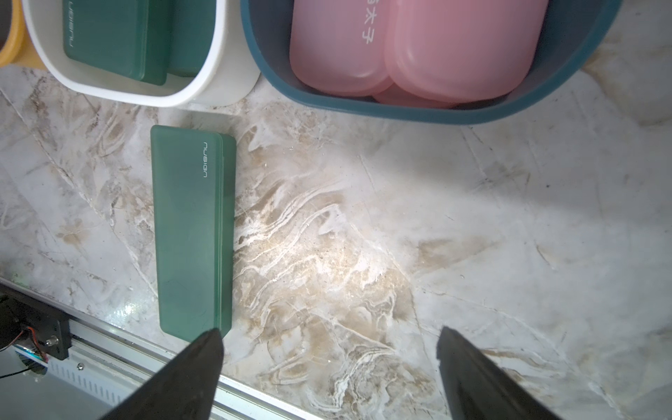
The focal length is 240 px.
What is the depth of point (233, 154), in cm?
21.1
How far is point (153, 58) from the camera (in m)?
0.172
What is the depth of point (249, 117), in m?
0.207
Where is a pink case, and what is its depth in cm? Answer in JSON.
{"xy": [460, 47], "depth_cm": 11.4}
